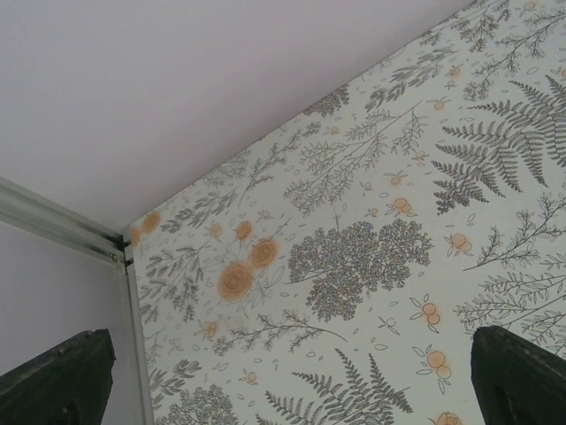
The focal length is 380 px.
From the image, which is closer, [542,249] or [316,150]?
[542,249]

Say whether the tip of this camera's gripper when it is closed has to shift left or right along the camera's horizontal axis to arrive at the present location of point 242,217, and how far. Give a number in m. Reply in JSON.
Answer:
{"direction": "left", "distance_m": 0.046}

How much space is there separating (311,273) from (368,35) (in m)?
0.261

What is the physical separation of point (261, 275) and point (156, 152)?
19.2cm

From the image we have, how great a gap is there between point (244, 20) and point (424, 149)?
0.675 feet

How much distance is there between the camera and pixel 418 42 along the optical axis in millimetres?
414

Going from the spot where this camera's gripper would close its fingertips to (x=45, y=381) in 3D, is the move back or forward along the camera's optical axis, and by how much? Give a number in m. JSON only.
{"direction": "back", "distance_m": 0.024}

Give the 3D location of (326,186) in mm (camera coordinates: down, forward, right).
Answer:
(-26, 387, 44)

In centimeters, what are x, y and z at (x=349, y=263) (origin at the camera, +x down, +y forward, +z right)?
(4.5, 34.2, 5.9)

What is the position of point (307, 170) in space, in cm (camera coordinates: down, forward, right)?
(-4.5, 40.7, 2.6)

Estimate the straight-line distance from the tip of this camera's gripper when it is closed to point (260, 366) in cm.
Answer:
26.3

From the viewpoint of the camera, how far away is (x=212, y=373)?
35.5 centimetres

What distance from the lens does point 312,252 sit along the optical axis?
363 millimetres

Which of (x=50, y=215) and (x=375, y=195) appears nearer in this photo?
(x=375, y=195)

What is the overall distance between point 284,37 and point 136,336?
13.87 inches

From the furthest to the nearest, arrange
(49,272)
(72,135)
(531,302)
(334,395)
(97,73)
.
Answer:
(49,272), (72,135), (97,73), (334,395), (531,302)

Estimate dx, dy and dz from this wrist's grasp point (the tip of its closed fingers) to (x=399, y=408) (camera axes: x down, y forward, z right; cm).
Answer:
(10.8, 18.2, 8.3)

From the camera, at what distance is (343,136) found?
1.327 feet

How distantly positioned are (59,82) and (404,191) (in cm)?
32.7

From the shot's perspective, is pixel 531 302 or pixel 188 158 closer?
pixel 531 302

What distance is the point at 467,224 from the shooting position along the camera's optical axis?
311 mm

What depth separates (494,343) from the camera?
8.4 centimetres

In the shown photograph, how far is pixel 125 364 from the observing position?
0.417 metres

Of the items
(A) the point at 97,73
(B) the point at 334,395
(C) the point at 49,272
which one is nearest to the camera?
(B) the point at 334,395

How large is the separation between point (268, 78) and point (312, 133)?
0.249 feet

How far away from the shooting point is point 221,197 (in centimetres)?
44.6

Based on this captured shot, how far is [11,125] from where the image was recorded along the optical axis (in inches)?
14.10
